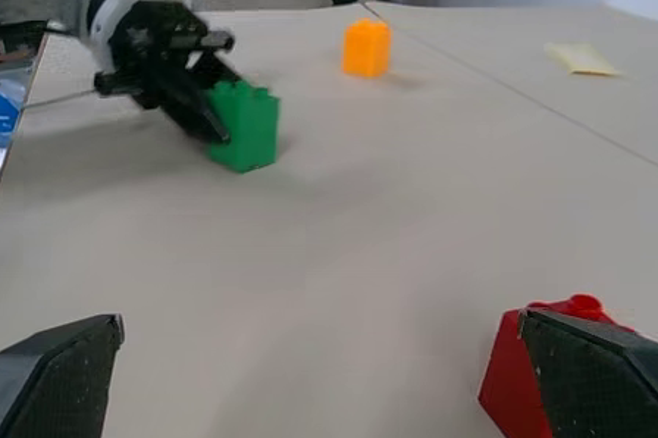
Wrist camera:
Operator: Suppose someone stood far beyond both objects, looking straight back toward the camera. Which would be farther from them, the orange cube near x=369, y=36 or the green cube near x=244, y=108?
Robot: The green cube.
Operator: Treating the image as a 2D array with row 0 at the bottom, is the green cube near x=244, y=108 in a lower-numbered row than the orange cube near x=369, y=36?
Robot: Yes.
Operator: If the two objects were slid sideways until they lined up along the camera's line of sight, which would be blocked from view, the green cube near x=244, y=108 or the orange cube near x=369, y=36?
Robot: The orange cube.
